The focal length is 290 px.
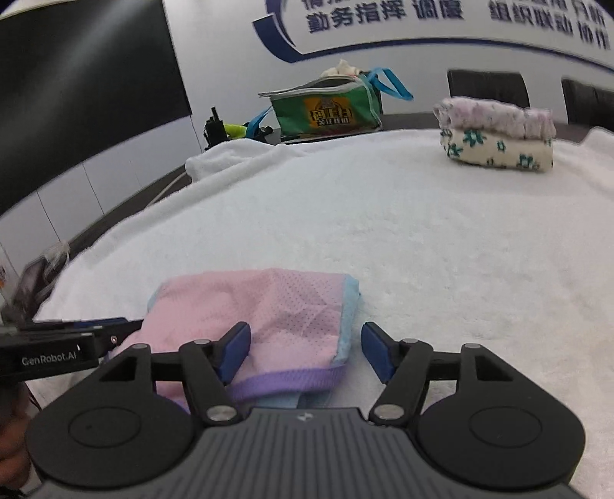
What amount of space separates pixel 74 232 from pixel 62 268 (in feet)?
5.183

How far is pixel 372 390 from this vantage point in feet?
0.423

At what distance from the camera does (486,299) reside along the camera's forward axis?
0.530 feet

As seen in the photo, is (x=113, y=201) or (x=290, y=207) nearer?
(x=290, y=207)

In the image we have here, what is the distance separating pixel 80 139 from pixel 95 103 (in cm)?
31.6

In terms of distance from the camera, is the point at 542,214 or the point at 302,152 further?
the point at 302,152

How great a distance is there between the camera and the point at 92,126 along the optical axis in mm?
1462

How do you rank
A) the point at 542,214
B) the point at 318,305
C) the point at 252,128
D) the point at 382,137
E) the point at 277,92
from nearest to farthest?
the point at 318,305, the point at 542,214, the point at 382,137, the point at 277,92, the point at 252,128

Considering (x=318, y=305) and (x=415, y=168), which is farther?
(x=415, y=168)

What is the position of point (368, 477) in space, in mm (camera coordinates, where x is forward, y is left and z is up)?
(38, -11, -37)

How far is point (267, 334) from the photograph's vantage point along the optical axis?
140mm

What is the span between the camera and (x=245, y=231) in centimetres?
31.8

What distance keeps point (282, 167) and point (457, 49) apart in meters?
2.376

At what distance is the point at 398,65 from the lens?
1973 millimetres

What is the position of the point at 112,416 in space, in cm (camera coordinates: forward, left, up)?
(4.5, 4.3, -3.4)

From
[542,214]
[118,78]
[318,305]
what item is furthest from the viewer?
[118,78]

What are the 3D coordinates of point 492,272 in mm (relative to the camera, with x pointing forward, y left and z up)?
(180, -137, -9)

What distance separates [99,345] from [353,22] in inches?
109.86

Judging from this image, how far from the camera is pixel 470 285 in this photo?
0.177m

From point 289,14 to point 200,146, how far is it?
157.4 cm

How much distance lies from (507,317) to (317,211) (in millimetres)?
229

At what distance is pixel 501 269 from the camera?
179mm

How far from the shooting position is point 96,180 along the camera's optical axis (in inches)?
62.34
